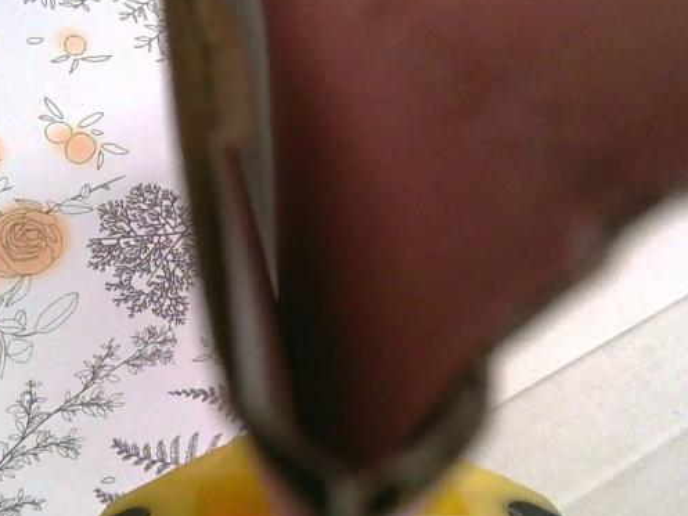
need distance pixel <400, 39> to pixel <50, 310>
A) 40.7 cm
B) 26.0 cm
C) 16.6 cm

C)

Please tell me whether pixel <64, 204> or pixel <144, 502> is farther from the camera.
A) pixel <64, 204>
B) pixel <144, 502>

A)

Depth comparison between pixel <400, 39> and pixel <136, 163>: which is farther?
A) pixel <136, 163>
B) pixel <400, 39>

A)

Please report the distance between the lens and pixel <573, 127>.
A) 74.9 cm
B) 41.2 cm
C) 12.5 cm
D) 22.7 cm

C)

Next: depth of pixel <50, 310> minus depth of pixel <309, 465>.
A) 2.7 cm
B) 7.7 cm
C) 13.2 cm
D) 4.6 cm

C)

